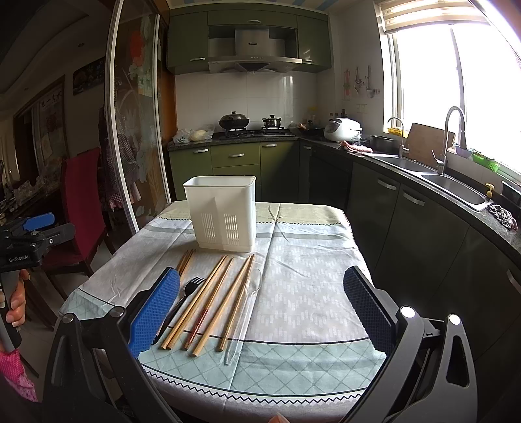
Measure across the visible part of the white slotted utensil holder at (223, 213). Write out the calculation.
Physical size ≈ 17.0 cm
Opposite edges: (219, 175), (221, 250)
Size in the image = √((221 − 219)² + (250 − 175)²) = 75 px
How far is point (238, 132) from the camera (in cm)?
200.5
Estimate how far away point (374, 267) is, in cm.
99.4
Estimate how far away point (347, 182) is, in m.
1.195
